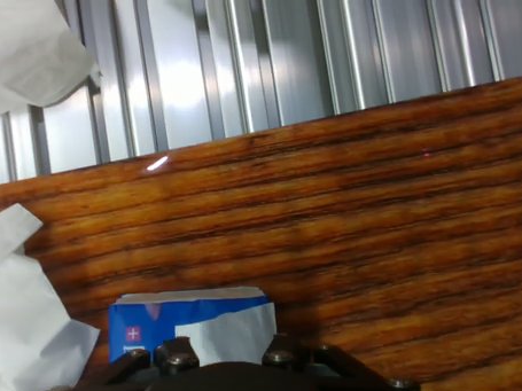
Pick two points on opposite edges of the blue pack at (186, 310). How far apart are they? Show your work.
Physical span ≈ 9.1 cm
Endpoints: (110, 330), (261, 291)
Span in pixels = √((261 − 110)² + (330 − 291)²) = 156 px
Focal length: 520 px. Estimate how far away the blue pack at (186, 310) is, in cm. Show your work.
Depth = focal length × physical span ÷ span in pixels = 520 × 9.1 ÷ 156 = 30.3 cm
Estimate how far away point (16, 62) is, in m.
0.309
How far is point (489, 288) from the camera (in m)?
0.352
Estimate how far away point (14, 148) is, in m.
0.348
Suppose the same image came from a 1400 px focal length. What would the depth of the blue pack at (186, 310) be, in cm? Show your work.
Depth = focal length × physical span ÷ span in pixels = 1400 × 9.1 ÷ 156 = 81.7 cm
